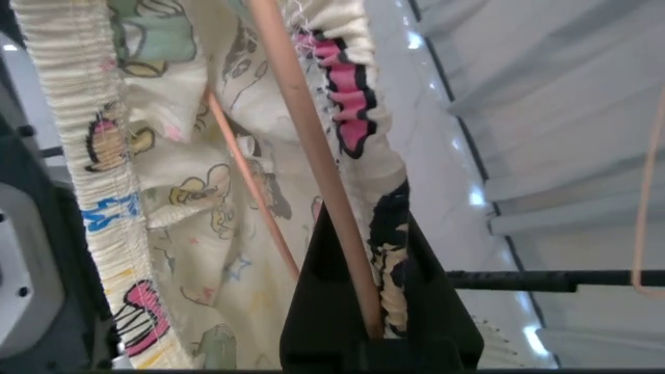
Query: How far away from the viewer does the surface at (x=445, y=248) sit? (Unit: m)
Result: The depth is 1.33 m.
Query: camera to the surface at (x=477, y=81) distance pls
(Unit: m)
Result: The camera is 1.41 m from the surface at (x=477, y=81).
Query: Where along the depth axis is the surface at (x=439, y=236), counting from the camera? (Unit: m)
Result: 1.33 m.
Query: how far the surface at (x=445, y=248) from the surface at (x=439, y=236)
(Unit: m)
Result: 0.05 m or so.
